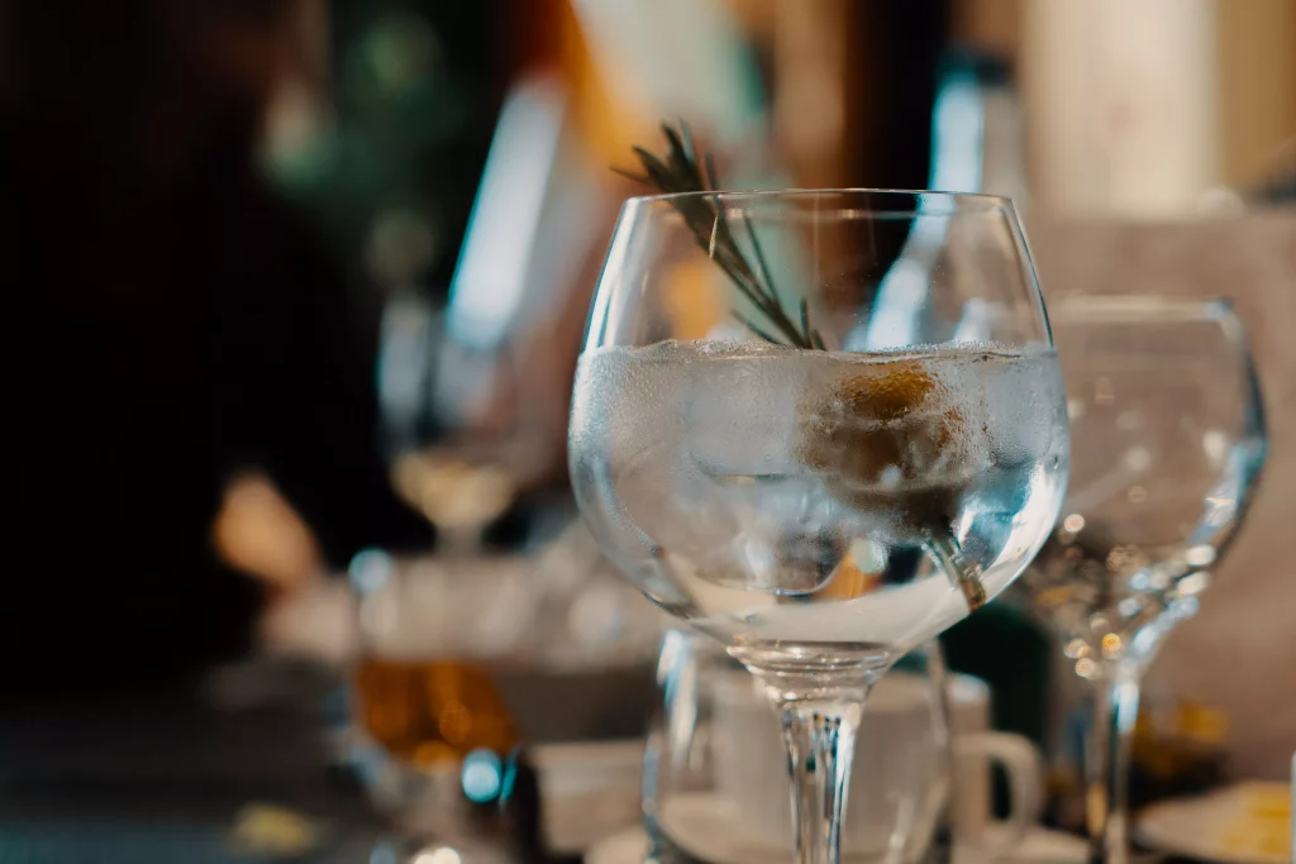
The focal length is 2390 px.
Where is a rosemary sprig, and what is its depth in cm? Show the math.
Pixel: (722, 234)
Endpoints: (662, 123), (800, 345)
Apparent size = sqrt((800 - 662)^2 + (345 - 123)^2) = 261 px
True size: about 5.6 cm
Depth = focal length * true size / apparent size = 2390 * 5.6 / 261 = 51.3 cm
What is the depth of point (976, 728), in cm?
68.1
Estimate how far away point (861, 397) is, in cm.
49.3
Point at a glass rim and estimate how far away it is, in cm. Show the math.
Pixel: (824, 195)
Endpoints: (627, 199), (1011, 199)
Apparent size = 1011 - 627 = 384 px
True size: about 8.2 cm
Depth = focal length * true size / apparent size = 2390 * 8.2 / 384 = 51.0 cm
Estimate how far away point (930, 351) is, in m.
0.50
